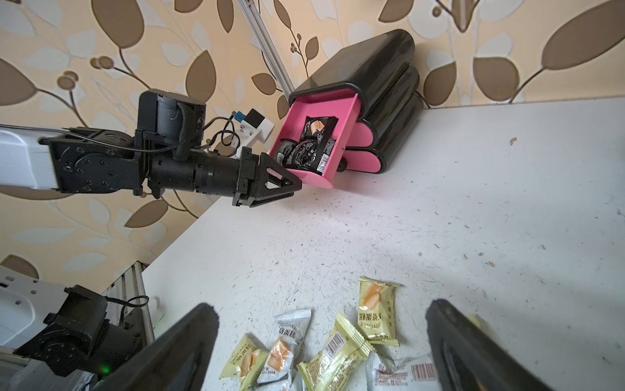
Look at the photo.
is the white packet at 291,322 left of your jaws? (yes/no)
Yes.
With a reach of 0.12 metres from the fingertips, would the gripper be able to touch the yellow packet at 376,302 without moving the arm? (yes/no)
No.
